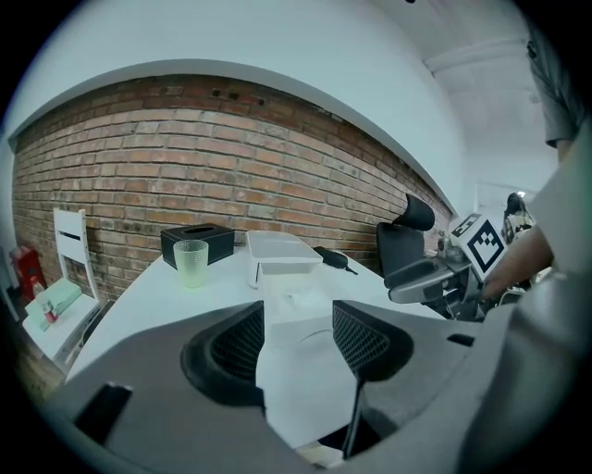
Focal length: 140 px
**How far from the camera would you say the point at (263, 205) is?**
The camera is 559 mm from the point at (263, 205).

**Along the optical axis, what's the offset from the point at (248, 305) to the point at (362, 186)?**
Around 640 mm, I think.

**depth from camera for the point at (305, 185)**
The point at (305, 185) sits about 605 mm away.

**Is the point at (416, 207) in excess of 1100 mm from the lens?**
no

**Length of the straight line joining the point at (248, 305) and the point at (263, 205)?**
It's about 515 mm.

**Is the camera more than 350 mm away from the point at (275, 157)?**
yes

**Report the depth value at the point at (402, 125).**
It's about 565 mm away.

**The point at (305, 185) from the point at (362, 186), distance?**
It comes to 354 mm.

